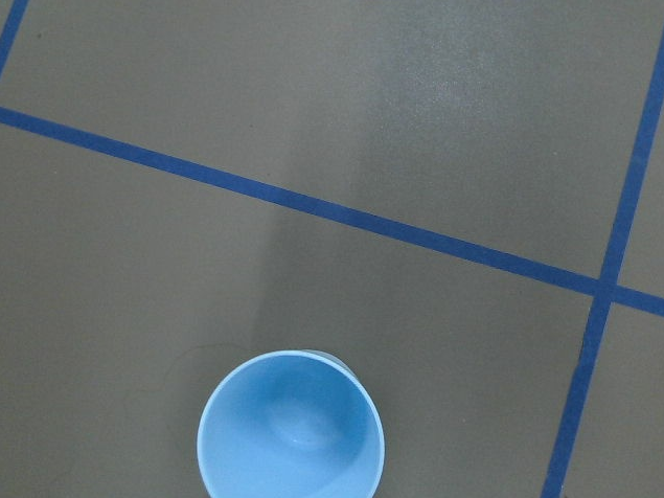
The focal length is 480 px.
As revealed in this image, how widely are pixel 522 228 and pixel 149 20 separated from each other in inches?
10.45

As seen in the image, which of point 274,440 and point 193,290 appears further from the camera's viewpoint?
point 193,290

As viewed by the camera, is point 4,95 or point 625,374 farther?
point 4,95

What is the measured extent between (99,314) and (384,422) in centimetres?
18.1

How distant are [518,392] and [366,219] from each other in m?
0.131

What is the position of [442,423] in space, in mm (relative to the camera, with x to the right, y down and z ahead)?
(63, 99, 273)

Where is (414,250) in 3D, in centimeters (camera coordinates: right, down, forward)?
(4.8, 0.1, 28.3)

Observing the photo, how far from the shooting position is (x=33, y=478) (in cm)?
28.6

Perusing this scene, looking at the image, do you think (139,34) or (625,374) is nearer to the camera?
(625,374)

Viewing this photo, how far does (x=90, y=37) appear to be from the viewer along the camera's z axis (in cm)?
30.9

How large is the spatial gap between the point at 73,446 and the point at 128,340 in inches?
2.74

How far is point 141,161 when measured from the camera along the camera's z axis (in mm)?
299

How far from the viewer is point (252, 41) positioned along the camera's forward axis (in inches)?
11.85

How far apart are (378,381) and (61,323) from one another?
194 millimetres

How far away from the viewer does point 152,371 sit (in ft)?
0.941

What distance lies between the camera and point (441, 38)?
0.962 feet

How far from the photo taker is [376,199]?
287mm

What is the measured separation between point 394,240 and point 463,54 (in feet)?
0.395

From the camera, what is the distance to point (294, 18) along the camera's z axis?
301 mm

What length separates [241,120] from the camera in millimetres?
297

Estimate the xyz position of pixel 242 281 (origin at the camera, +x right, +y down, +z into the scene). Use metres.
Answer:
(-0.054, 0.020, 0.288)
